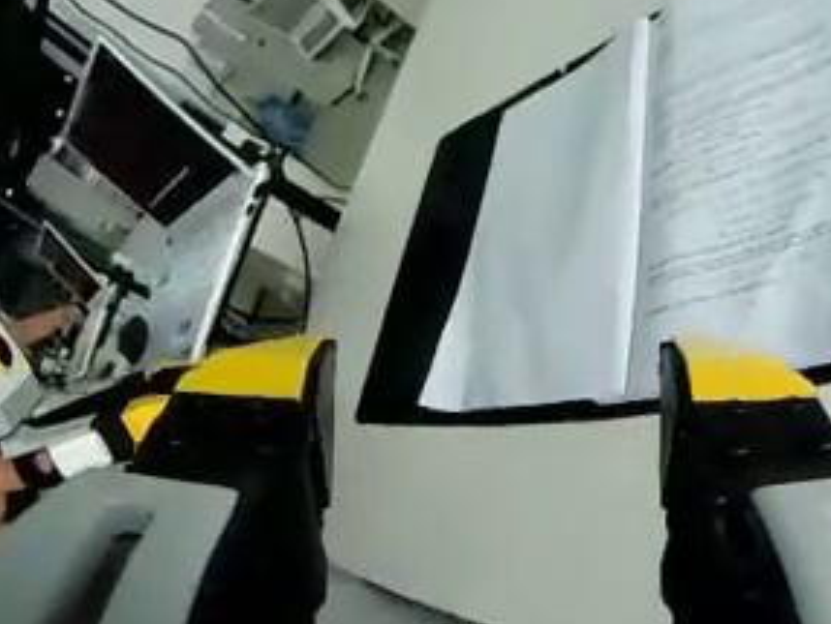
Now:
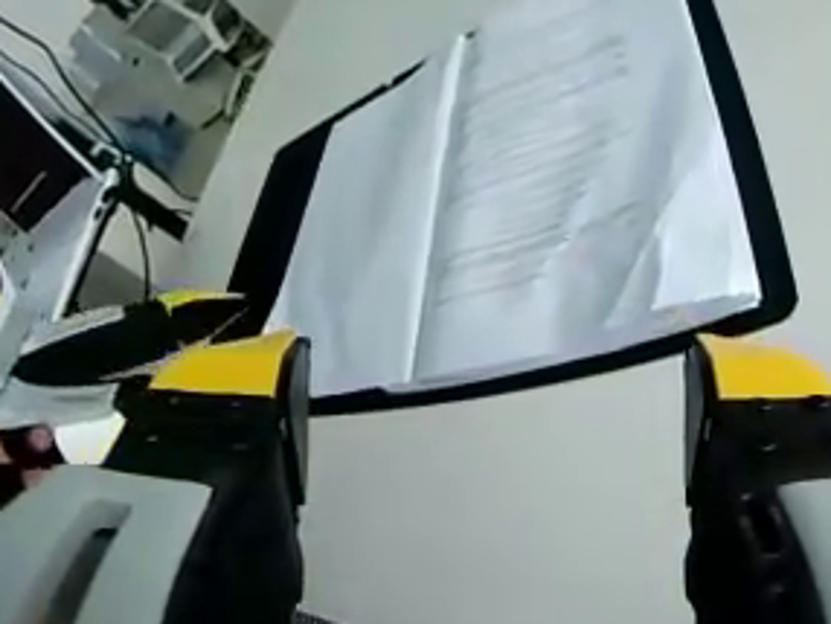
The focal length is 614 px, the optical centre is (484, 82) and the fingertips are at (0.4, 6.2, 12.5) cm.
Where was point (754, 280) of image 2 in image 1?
out of view
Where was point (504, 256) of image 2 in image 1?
[725, 261]
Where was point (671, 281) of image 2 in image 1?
out of view
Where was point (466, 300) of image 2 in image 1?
[686, 307]
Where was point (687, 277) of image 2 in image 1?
out of view
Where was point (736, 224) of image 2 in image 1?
out of view
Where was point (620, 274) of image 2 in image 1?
out of view
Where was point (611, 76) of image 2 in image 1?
[824, 65]
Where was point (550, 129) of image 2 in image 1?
[763, 122]
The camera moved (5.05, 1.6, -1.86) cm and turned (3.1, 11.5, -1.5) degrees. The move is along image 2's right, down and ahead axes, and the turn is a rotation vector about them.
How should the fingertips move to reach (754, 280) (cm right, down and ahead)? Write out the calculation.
In image 1: out of view, so can't triangulate
Depth ≈ 22.1 cm
Right of the camera ≈ 10.8 cm
Down from the camera ≈ 7.9 cm
Offset = (right, down, depth) - fingertips = (10.8, 7.9, 22.1) - (0.4, 6.2, 12.5) = (10.4, 1.7, 9.6) cm
Would the fingertips close on that exact spot? no
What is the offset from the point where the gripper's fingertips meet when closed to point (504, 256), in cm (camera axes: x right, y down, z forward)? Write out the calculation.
In image 1: (725, 261)
Lens distortion: too large to triangulate
Depth ≈ 32.0 cm
Right of the camera ≈ 1.1 cm
Down from the camera ≈ 9.3 cm
Offset = (right, down, depth) - fingertips = (1.1, 9.3, 32.0) - (0.4, 6.2, 12.5) = (0.7, 3.1, 19.5) cm
Would the fingertips close on that exact spot? no
